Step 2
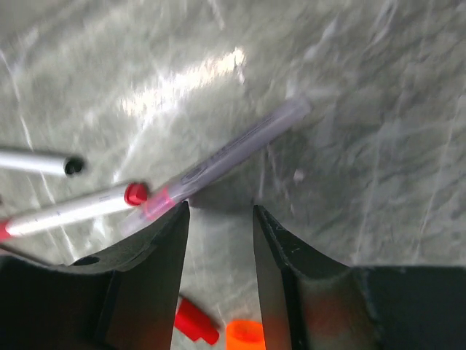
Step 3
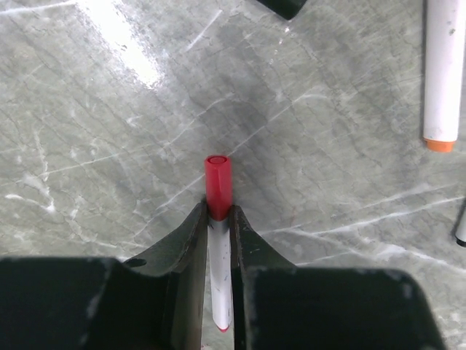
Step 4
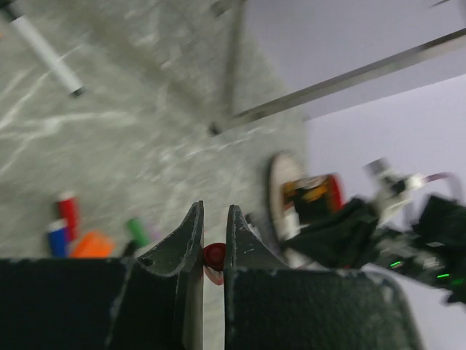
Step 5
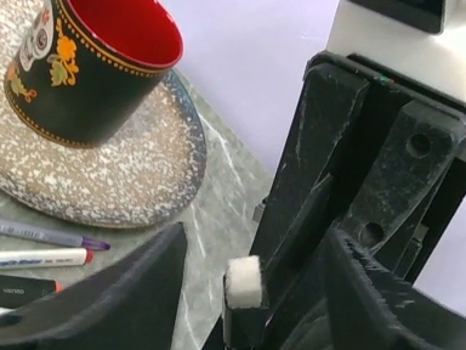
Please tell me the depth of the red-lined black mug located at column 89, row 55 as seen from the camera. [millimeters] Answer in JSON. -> {"answer_mm": 346}
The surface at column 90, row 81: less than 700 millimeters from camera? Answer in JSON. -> {"answer": true}
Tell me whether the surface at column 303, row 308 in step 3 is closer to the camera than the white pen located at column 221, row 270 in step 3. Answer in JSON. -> {"answer": true}
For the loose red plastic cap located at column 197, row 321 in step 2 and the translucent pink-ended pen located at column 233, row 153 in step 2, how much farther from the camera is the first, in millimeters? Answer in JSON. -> {"answer_mm": 33}
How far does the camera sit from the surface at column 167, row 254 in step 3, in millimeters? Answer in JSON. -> {"answer_mm": 83}
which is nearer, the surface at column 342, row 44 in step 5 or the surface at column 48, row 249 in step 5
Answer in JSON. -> {"answer": "surface at column 342, row 44 in step 5"}
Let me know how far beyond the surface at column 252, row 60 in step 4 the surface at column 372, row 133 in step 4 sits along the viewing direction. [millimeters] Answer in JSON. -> {"answer_mm": 187}
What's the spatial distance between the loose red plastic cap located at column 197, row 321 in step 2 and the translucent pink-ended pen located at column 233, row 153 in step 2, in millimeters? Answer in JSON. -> {"answer_mm": 109}
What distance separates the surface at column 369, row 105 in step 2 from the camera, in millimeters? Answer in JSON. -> {"answer_mm": 126}
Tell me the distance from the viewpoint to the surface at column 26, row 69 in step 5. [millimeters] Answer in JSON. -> {"answer_mm": 378}
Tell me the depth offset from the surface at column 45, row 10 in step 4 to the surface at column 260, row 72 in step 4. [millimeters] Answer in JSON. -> {"answer_mm": 442}
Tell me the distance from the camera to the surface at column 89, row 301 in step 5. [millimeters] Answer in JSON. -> {"answer_mm": 88}
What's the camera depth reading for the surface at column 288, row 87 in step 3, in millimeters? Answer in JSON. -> {"answer_mm": 124}
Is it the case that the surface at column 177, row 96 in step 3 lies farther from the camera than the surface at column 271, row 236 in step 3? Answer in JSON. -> {"answer": false}
